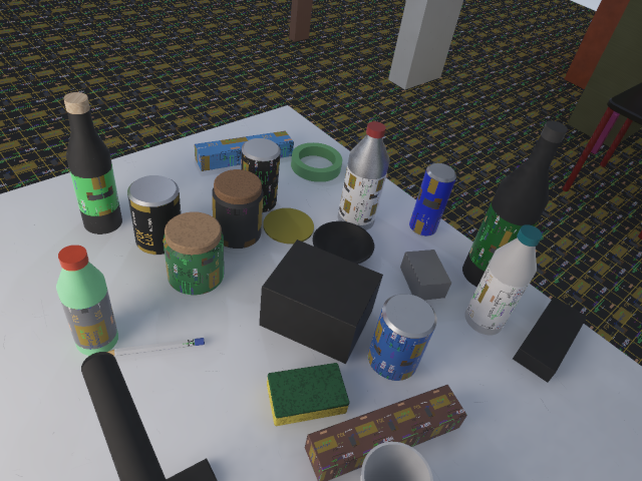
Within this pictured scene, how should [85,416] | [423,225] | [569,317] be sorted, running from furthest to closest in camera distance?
[423,225], [569,317], [85,416]

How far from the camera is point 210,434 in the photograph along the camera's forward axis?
0.649 meters

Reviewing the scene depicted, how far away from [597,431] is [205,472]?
52.8 cm

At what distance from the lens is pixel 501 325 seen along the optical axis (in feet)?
2.621

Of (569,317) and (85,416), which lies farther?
(569,317)

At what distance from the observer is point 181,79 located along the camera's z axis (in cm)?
267.3

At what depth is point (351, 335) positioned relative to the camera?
69.7 cm

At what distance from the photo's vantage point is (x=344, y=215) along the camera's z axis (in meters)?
0.940

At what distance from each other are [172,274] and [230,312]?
102mm

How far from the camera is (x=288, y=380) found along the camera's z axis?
68.4 cm

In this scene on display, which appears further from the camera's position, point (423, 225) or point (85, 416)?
point (423, 225)

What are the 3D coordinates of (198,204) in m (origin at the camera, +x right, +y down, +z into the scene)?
(-0.221, -0.064, 0.949)

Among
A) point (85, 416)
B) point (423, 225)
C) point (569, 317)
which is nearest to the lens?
point (85, 416)

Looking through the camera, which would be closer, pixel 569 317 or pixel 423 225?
pixel 569 317

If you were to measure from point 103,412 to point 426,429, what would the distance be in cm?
42.3

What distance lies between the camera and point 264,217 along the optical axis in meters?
0.946

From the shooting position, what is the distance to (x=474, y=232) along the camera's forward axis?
6.858 feet

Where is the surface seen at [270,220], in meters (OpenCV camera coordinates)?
(-0.090, -0.035, 0.936)

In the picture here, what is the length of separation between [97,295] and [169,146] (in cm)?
49.5

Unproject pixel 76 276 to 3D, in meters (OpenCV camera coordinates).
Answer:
(-0.283, 0.041, 0.618)

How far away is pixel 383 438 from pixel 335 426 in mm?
60

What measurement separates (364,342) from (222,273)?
241 mm

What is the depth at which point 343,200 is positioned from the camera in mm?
928
